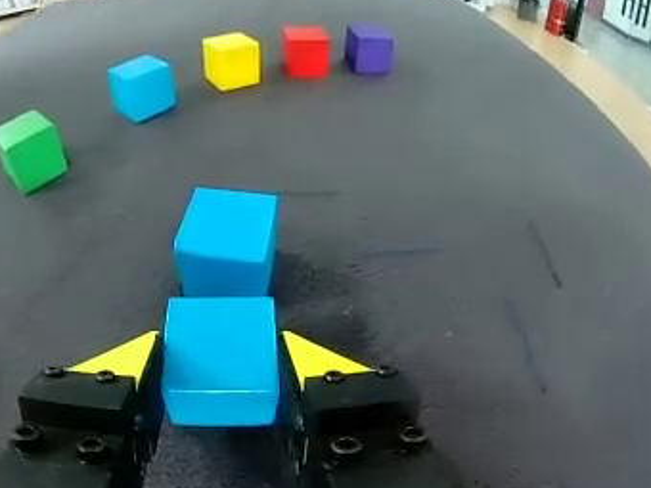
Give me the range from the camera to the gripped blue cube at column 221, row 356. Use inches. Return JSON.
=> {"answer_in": 3.7}
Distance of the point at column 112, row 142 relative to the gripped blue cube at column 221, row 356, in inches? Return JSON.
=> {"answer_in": 6.6}
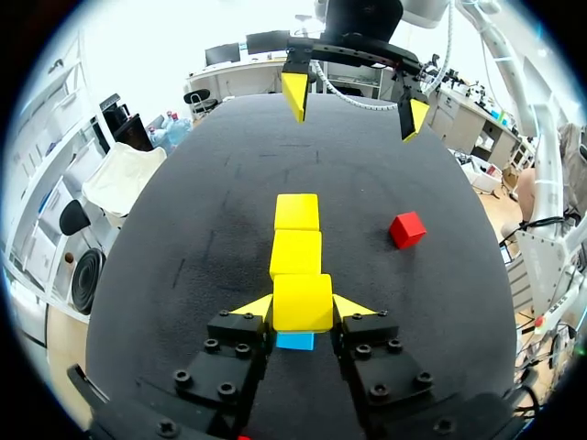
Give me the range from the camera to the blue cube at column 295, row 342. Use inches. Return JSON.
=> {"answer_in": 5.3}
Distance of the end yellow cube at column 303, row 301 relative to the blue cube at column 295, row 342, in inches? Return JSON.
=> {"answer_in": 2.7}
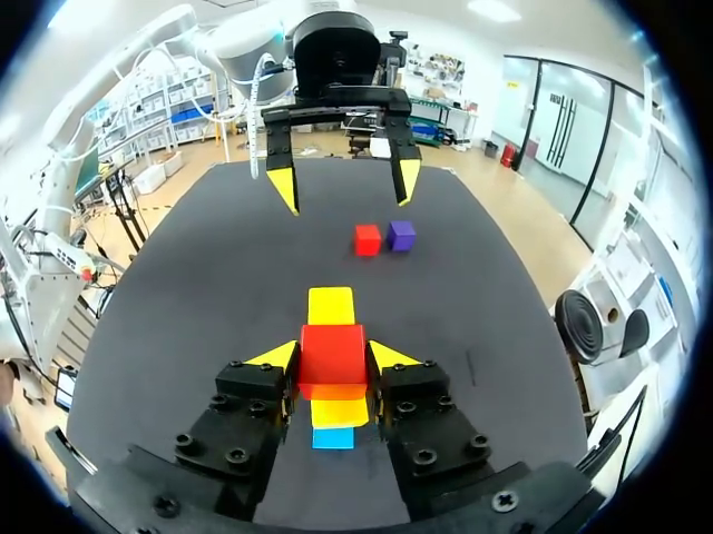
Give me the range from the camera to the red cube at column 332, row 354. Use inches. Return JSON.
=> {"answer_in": 3.7}
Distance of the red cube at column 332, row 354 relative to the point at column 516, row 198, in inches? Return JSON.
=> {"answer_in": 120.8}
